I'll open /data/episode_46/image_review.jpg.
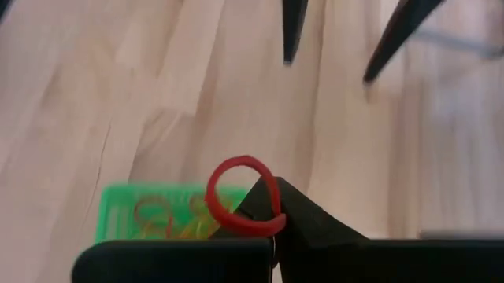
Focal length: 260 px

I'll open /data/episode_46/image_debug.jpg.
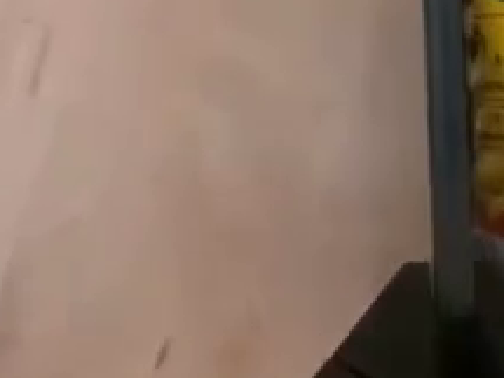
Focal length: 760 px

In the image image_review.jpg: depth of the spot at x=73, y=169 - 23 cm
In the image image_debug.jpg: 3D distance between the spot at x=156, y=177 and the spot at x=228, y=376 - 4 cm
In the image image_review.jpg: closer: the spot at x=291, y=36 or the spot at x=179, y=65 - The spot at x=291, y=36
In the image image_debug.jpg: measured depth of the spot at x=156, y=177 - 14 cm
